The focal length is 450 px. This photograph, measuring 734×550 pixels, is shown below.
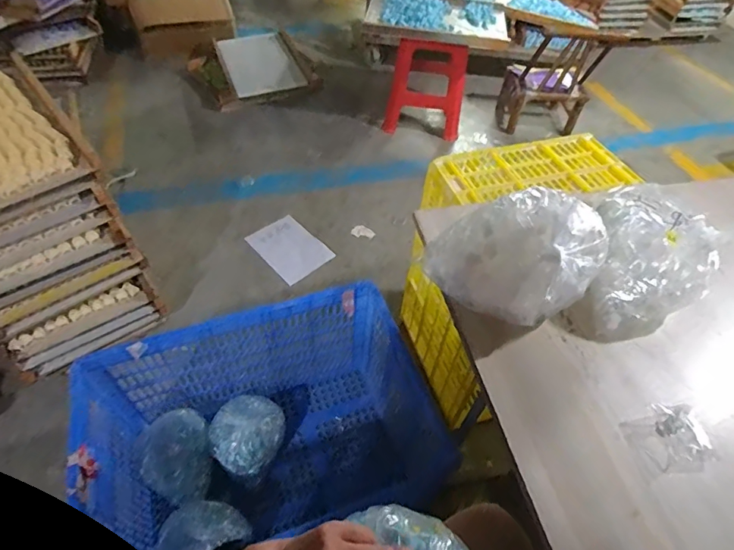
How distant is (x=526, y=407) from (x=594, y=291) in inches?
7.66

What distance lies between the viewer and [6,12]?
1.627m

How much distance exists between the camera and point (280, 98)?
1.963m

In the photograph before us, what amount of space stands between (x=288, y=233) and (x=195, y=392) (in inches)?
27.15

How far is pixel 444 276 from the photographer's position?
616 mm

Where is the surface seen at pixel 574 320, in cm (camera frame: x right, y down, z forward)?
(28.4, 6.2, 61.7)

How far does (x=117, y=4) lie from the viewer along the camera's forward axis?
6.596 feet

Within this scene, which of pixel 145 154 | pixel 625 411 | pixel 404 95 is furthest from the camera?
pixel 404 95

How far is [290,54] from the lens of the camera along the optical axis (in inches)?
81.12

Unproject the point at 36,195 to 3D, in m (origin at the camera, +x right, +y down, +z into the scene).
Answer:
(-0.703, -0.168, 0.958)

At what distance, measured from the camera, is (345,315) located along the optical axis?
1.105 m

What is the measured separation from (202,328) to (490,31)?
1533 millimetres

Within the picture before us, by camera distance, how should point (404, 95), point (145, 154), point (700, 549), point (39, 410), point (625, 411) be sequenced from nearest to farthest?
point (700, 549) → point (625, 411) → point (39, 410) → point (145, 154) → point (404, 95)

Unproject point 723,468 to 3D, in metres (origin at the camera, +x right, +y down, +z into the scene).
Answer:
(0.393, 0.214, 0.497)

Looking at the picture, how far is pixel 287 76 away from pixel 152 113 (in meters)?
0.591

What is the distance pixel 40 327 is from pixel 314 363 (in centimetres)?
67.0

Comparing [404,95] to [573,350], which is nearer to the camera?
[573,350]

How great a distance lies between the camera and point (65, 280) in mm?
1067

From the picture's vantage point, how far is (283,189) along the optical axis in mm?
1704

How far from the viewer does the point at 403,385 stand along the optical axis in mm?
1214

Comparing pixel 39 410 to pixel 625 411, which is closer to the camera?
pixel 625 411

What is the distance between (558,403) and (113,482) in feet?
2.663

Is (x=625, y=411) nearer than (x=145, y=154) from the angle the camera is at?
Yes
